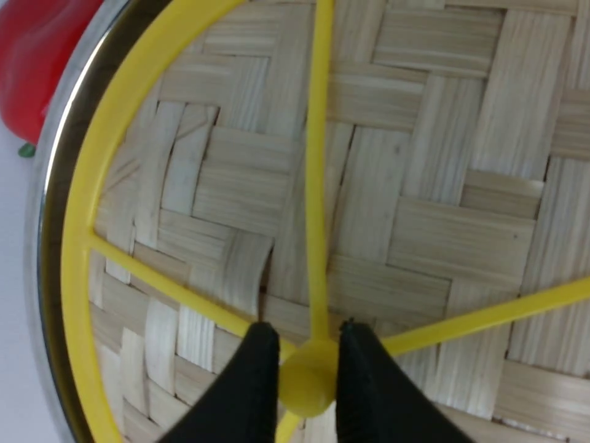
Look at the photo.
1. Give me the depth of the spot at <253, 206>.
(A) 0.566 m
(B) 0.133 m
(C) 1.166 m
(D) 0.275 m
(B)
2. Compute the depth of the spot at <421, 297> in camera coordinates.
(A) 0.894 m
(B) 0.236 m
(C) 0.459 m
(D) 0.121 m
(D)
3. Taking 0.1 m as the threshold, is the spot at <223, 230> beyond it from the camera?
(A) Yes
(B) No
(A)
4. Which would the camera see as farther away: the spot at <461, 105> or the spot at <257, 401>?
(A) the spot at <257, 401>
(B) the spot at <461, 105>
(B)
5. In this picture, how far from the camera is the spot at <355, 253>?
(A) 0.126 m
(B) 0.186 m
(A)
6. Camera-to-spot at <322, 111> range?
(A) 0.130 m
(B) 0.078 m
(A)
